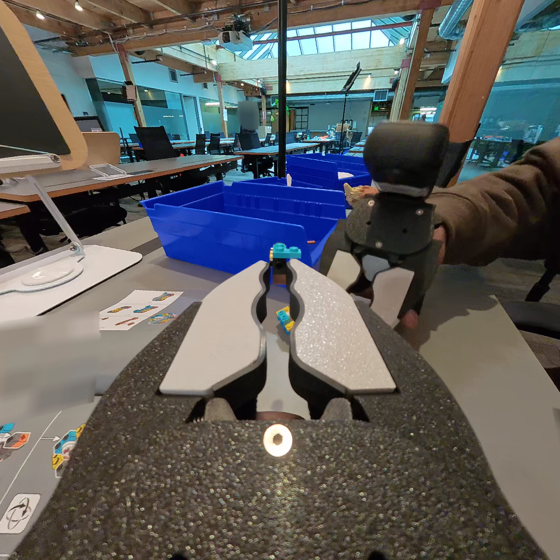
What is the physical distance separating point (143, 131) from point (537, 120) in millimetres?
5860

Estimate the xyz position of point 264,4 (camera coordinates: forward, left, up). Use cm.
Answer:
(453.6, 30.7, 532.4)

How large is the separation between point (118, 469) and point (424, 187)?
0.203 m

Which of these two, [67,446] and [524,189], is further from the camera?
[524,189]

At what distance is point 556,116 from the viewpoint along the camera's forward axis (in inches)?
142.30

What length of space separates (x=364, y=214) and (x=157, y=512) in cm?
22.4

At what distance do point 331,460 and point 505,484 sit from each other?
20.1 centimetres

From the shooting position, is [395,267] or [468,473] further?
[395,267]

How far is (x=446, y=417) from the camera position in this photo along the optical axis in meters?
0.058

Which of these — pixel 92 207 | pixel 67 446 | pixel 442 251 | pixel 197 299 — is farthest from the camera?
pixel 92 207

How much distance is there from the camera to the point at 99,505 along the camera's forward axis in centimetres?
4.1

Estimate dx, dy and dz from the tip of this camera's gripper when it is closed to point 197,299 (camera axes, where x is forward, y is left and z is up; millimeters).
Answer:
(171, 110, -36)

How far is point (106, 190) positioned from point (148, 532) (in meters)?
2.240

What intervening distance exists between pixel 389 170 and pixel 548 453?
23.1 centimetres

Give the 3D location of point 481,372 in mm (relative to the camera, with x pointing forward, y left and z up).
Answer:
(226, -193, -89)

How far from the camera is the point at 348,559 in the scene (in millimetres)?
36

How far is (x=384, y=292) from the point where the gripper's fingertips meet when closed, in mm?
103

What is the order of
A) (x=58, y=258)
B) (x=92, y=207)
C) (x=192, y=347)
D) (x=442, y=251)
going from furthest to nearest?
(x=92, y=207) → (x=58, y=258) → (x=442, y=251) → (x=192, y=347)

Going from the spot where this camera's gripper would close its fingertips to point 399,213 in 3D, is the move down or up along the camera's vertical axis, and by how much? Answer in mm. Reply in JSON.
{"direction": "up", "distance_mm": 48}

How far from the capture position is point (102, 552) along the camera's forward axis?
3.7 centimetres

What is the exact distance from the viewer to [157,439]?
0.050m

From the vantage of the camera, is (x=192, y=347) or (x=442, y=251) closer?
(x=192, y=347)

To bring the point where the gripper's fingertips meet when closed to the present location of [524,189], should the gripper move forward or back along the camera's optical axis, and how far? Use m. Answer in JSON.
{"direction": "forward", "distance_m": 0.115}

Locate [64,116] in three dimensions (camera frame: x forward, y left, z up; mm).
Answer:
(394, 362, 275)

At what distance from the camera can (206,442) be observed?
0.049 metres

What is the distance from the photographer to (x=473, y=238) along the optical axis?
0.258 m

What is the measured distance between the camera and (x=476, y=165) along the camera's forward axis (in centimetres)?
479.8
